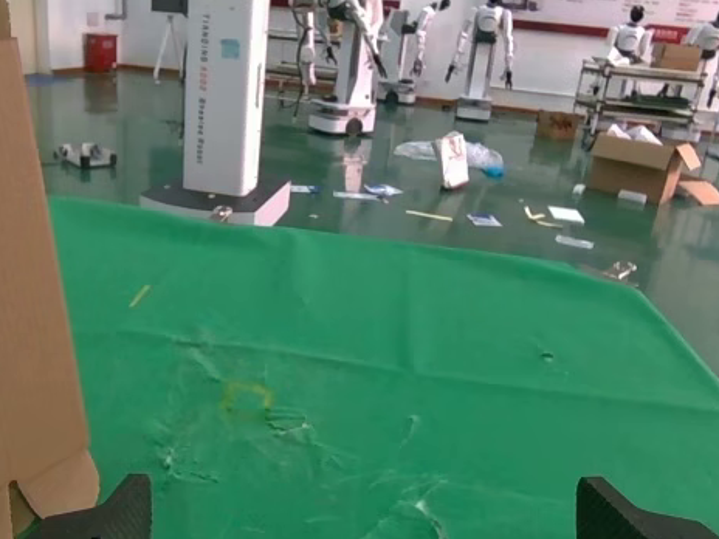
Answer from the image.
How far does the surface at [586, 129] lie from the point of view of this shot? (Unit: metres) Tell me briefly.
Looks like 5.76 metres.
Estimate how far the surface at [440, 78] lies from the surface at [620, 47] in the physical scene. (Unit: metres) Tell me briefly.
Best guess: 1.69 metres.
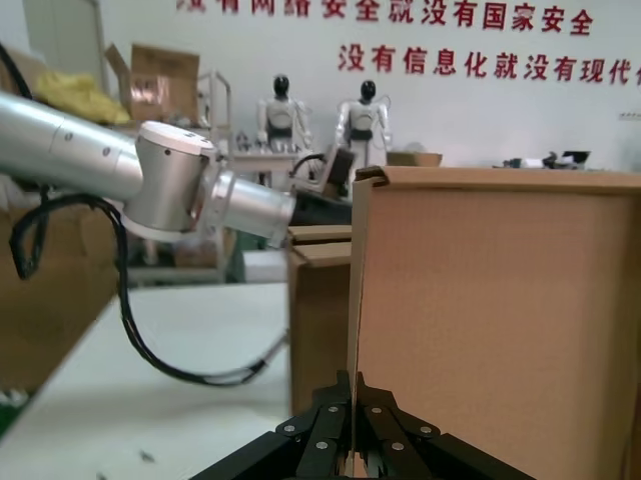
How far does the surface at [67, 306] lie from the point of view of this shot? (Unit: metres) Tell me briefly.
Looks like 1.45 metres.
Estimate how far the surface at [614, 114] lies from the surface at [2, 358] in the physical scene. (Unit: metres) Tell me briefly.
Best guess: 5.88 metres.
